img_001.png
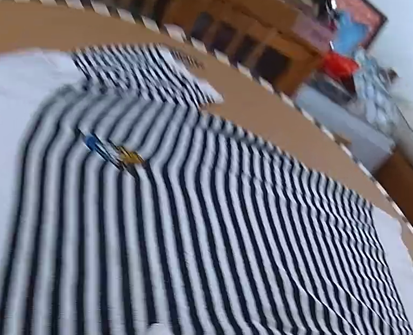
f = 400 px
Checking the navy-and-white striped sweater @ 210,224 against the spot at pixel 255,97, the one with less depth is the navy-and-white striped sweater @ 210,224.
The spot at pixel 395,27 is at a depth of 150.3cm.
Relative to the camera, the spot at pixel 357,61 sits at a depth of 138.3cm.
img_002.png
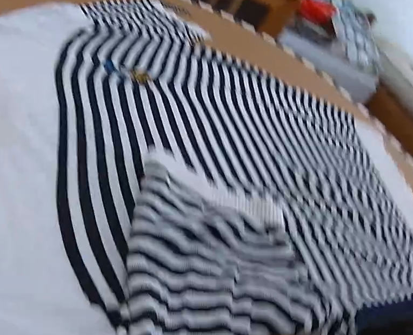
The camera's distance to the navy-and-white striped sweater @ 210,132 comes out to 35.9cm.
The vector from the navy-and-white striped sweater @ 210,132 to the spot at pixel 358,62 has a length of 126.8cm.
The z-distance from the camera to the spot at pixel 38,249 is 18.6cm.
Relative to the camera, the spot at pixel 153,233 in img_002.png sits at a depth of 22.2cm.
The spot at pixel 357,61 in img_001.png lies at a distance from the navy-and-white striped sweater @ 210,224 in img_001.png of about 129.3cm.
